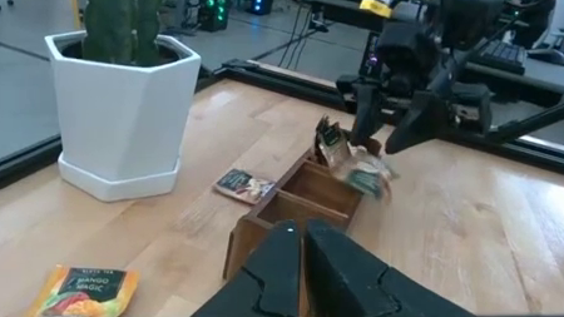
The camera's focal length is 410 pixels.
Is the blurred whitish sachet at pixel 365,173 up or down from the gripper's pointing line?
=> down
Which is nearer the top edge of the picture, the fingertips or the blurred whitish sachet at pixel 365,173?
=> the blurred whitish sachet at pixel 365,173
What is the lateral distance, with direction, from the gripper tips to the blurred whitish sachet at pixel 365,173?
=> 3.7 inches right
